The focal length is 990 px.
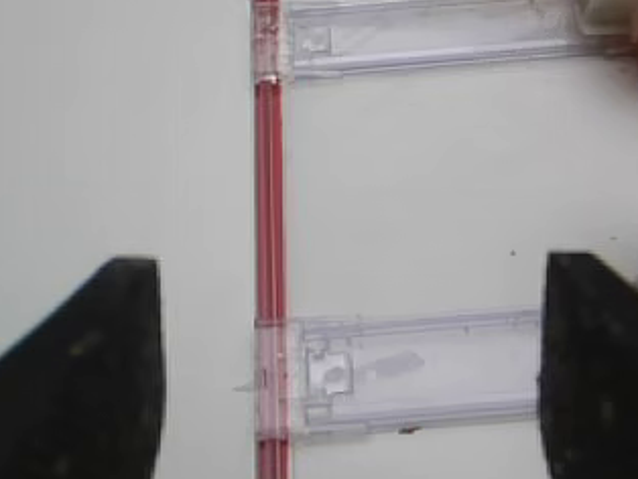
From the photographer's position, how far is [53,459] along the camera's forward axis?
0.280ft

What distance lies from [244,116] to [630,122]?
0.15 metres

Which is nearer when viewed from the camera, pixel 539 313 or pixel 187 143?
pixel 539 313

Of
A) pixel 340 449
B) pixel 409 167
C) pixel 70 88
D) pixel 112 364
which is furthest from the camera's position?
pixel 70 88

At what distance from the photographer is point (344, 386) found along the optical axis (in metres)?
0.34

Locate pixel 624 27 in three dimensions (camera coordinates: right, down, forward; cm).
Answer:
(12.1, -8.3, 38.2)

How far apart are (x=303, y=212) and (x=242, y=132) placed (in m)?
0.04

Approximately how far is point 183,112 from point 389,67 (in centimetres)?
8.5

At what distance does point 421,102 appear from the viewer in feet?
1.27

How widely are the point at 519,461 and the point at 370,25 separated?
18.2 cm

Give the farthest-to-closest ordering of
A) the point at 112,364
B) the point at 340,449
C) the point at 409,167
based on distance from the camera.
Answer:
the point at 409,167, the point at 340,449, the point at 112,364

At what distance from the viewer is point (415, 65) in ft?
1.30

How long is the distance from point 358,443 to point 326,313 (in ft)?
0.15

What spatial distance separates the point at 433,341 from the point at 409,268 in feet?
0.09

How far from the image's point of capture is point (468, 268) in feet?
1.17

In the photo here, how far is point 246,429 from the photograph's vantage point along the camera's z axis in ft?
1.12

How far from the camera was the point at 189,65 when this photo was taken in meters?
0.41

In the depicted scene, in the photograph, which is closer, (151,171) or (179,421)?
(179,421)

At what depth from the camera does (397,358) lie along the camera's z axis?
1.134 ft

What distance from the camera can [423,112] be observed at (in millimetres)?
387

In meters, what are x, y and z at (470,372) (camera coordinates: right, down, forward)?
(0.051, 0.044, 0.341)

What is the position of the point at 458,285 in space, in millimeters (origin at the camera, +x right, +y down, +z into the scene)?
(49, 16, 355)
